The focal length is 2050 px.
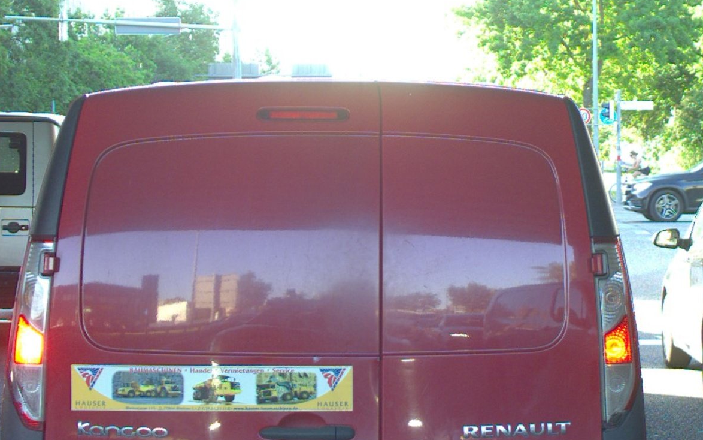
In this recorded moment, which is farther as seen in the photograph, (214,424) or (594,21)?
(594,21)

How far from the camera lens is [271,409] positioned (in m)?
5.08

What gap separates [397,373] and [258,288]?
405 millimetres

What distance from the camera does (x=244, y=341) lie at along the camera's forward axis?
507cm

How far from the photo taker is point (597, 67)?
245ft

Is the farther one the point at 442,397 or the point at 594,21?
the point at 594,21

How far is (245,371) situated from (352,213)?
0.47 metres

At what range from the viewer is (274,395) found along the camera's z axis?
5.10m

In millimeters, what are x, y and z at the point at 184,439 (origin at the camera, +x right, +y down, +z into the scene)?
(-420, 547, 5174)

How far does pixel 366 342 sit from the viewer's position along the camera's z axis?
5064 millimetres

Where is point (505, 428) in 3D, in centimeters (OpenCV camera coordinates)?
(38, 52, 509)

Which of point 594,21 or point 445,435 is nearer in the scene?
point 445,435

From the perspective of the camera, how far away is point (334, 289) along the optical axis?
5.09 m

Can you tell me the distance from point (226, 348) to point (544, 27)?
238 feet

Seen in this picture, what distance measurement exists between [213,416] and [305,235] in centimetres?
51

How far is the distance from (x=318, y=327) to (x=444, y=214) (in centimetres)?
42

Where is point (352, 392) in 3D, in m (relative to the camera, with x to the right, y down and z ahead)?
(0.00, 0.43, 5.10)

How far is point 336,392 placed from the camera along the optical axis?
5111mm

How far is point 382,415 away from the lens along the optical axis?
16.7 ft

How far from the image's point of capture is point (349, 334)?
505 centimetres

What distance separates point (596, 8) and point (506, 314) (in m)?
71.0
